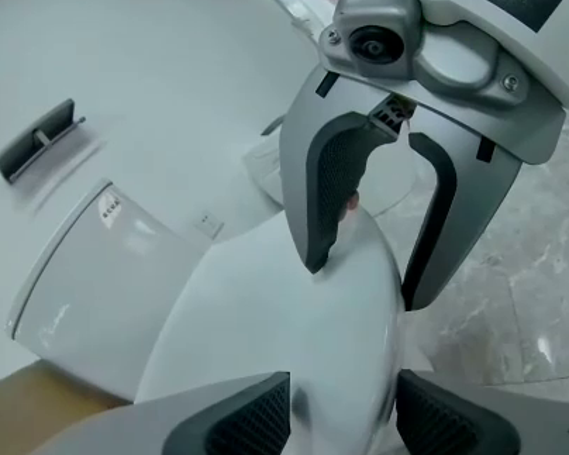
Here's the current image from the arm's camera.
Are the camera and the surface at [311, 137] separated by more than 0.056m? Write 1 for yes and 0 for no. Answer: 1
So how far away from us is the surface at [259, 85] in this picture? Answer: 1.286m.
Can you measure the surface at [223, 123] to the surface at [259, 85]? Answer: 0.487m.
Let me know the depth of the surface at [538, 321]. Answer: 0.205m.
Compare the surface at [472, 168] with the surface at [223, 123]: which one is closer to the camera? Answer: The surface at [472, 168].
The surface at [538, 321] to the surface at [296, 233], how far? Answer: 0.534m.
